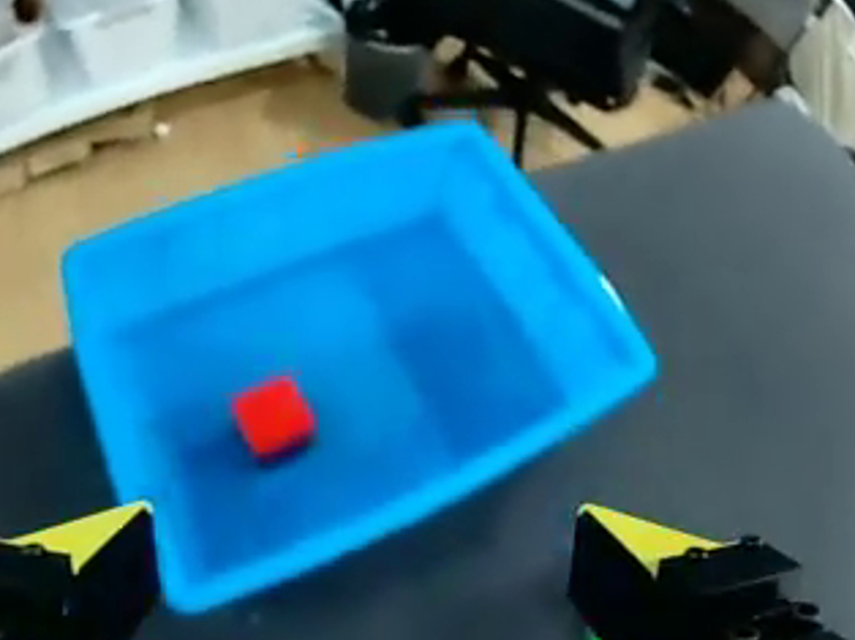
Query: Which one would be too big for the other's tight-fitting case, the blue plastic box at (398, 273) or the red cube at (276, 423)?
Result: the blue plastic box
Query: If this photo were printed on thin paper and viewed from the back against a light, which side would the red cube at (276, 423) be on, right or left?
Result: right
